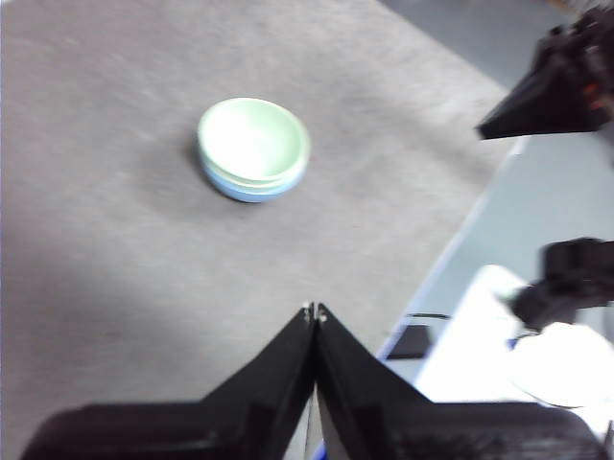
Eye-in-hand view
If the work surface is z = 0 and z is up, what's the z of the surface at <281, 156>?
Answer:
3 cm
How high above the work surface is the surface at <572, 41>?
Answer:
35 cm
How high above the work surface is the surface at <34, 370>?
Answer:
0 cm
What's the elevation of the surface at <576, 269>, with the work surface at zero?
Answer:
11 cm
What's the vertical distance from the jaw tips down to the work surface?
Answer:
39 cm
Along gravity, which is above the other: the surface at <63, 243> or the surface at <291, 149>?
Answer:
the surface at <291, 149>
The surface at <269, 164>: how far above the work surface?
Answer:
3 cm
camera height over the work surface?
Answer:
51 cm
